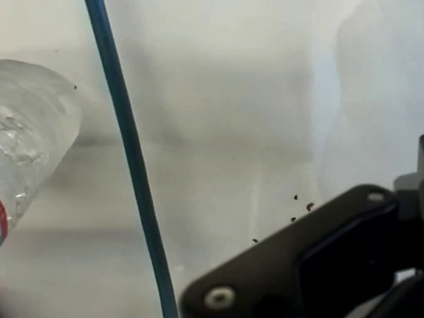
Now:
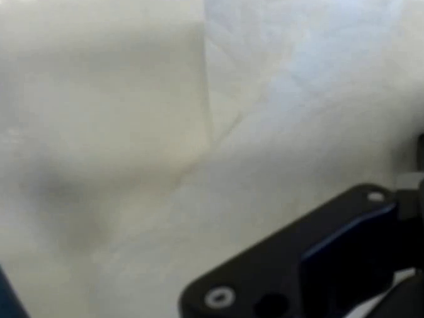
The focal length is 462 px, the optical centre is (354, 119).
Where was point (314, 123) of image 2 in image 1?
[293, 100]
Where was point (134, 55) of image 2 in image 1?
[211, 50]
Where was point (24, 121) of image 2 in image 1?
[148, 72]
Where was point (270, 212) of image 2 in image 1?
[260, 142]
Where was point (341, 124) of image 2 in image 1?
[307, 104]
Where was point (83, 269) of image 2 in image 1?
[152, 154]
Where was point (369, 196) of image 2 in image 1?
on the gripper
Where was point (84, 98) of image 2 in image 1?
[181, 66]
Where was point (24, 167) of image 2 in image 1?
[140, 94]
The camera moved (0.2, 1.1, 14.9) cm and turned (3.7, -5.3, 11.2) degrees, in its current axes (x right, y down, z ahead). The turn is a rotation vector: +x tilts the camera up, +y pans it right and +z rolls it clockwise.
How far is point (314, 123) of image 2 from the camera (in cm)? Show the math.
Match in image 1: (293, 100)
Lens distortion: small
Without the rotation = (293, 100) rotated by (-3.7, 5.3, -11.2) degrees = (336, 138)
Shift in x = 336 − 314 = 22 px
Pixels from centre = 336 − 354 = -18 px
Depth = (focal length × move right − pixels from centre × move ahead) / shift = (462 × 0.2 − (-18) × 14.9) / 22 = (92.4 − (-268.2)) / 22 = 360.6 / 22 = 16.4 cm
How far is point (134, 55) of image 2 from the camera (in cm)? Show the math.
Match in image 1: (211, 50)
Lens distortion: small
Without the rotation = (211, 50) rotated by (-3.7, 5.3, -11.2) degrees = (250, 105)
Shift in x = 250 − 134 = 116 px
Pixels from centre = 250 − 354 = -104 px
Depth = (focal length × move right − pixels from centre × move ahead) / shift = (462 × 0.2 − (-104) × 14.9) / 116 = (92.4 − (-1549.6)) / 116 = 1642 / 116 = 14.2 cm
